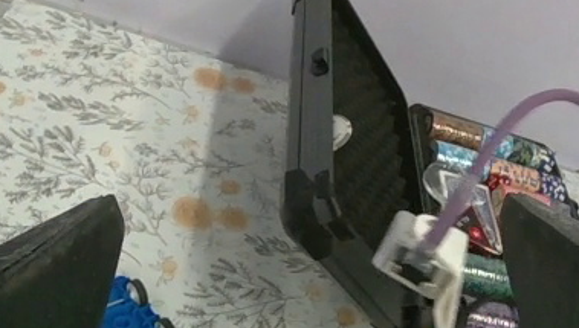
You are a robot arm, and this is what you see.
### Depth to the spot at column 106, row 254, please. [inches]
5.6 inches

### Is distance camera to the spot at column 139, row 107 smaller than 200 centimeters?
Yes

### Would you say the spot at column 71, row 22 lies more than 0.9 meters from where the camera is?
No

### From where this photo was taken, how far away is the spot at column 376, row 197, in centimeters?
61.7 centimeters

